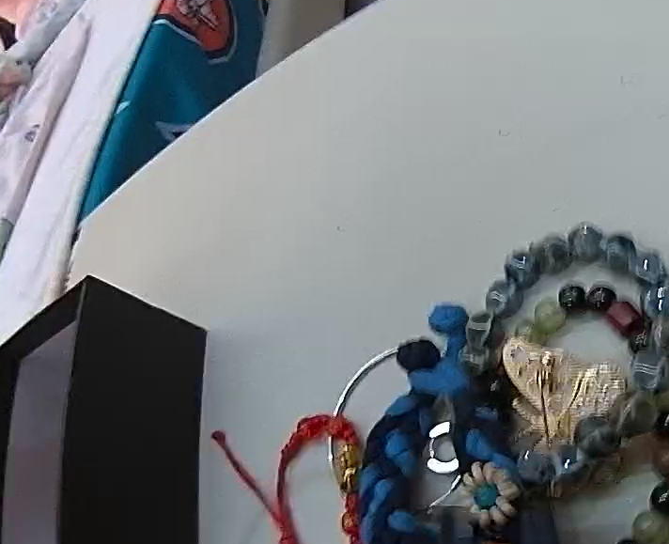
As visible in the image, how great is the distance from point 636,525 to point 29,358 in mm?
260

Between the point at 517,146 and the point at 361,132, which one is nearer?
the point at 517,146

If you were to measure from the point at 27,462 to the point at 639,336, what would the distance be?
0.839 feet

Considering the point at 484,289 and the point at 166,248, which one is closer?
the point at 484,289

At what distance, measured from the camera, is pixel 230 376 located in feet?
0.696

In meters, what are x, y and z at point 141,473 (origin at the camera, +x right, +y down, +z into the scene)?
(-0.070, 0.065, 0.185)

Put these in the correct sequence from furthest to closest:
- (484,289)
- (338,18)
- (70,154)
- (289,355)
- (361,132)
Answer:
(338,18) > (70,154) > (361,132) > (289,355) > (484,289)

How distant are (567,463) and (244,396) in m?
0.123

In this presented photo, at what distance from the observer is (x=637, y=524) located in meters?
0.100

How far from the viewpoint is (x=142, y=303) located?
211 millimetres

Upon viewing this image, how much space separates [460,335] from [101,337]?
0.406 ft

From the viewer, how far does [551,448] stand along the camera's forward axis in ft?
0.385

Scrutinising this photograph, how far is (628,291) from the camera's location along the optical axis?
12.7cm

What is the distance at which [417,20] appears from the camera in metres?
0.235

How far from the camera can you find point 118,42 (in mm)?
597

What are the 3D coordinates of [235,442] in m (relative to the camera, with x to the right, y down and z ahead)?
(-0.037, 0.058, 0.197)

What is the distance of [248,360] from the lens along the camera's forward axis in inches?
8.21

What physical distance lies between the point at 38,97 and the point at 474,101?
77.9 cm

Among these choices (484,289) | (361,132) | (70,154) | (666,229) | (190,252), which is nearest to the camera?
(666,229)

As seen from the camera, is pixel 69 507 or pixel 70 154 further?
pixel 70 154

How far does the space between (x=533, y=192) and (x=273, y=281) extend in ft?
0.333

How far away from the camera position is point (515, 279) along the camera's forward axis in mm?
146

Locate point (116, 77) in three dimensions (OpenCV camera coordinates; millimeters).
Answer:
(-223, -195, 526)
